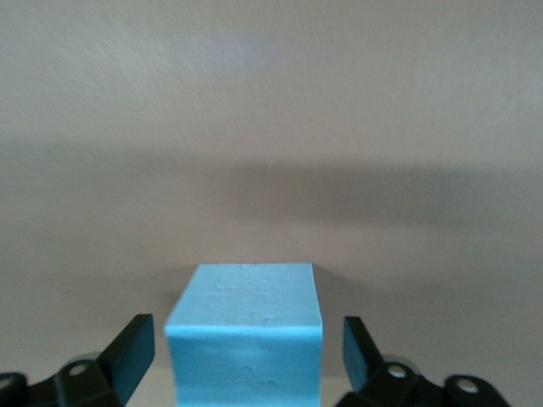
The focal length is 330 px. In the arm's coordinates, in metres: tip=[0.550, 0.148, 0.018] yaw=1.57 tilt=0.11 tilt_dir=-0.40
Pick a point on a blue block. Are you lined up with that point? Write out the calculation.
Blue block: at (244, 340)
Going straight down, the gripper lands at: (252, 324)
Error right in the picture ≈ 0.002 m
Error up in the picture ≈ 0.018 m (measured in the arm's xy plane; from this camera angle, the point appears below the landing spot)
Picture right, in the arm's axes = (cos(yaw), sin(yaw)) = (cos(1.57), sin(1.57)) = (0.001, 1.000)
Picture up, in the arm's axes = (-sin(yaw), cos(yaw)) = (-1.000, 0.001)
Move = error right × picture right + error up × picture up = 0.002 × (0.001, 1.000) + 0.018 × (-1.000, 0.001) = (-0.018, 0.002) m
New position = tip + move = (0.550, 0.148) + (-0.018, 0.002) = (0.532, 0.150) m
Length of the move = √((-0.018)² + 0.002²) = 0.018 m
Lined up (within 0.02 m)? 0.018 < 0.02, so yes
